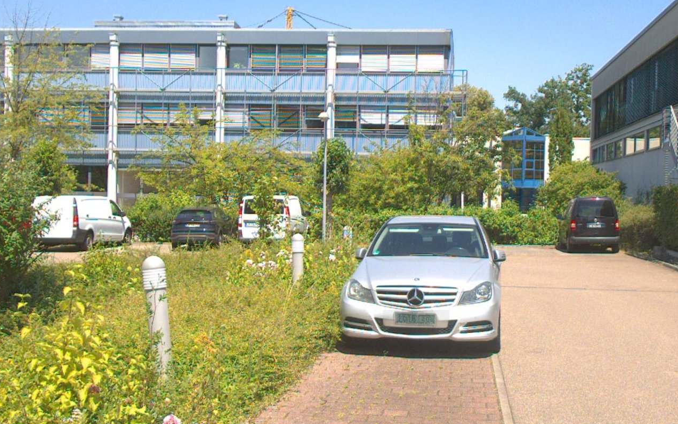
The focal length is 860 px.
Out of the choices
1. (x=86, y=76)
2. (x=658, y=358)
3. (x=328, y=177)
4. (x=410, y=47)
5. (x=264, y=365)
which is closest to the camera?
(x=264, y=365)

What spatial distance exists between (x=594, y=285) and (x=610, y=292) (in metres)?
1.49

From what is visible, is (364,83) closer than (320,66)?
Yes

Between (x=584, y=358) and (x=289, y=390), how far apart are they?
347 cm

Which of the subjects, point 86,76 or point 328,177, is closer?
point 328,177

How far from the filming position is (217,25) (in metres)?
54.5

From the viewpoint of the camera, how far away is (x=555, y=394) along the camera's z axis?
286 inches

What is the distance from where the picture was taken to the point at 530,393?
7.23 meters

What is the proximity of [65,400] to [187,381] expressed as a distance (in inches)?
29.6

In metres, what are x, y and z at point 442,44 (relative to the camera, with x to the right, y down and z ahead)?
(5.45, -8.40, 45.03)

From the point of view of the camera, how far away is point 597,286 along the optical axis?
1770 cm

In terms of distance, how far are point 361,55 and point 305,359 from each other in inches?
1530

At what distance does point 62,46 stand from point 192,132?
1393 cm

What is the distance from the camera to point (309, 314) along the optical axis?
9326mm

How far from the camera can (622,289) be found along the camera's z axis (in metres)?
17.0

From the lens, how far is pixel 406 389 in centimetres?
744

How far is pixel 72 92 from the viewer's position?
41.5m

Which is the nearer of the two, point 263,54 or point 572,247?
point 572,247

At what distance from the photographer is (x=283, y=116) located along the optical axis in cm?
5258

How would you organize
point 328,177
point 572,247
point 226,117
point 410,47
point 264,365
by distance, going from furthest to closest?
point 410,47 → point 226,117 → point 328,177 → point 572,247 → point 264,365

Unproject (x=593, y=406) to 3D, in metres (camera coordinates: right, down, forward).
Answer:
(2.06, 1.49, 6.89)

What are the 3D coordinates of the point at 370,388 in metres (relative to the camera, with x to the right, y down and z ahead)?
(0.28, 1.49, 7.65)

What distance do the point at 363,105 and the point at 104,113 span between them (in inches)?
682
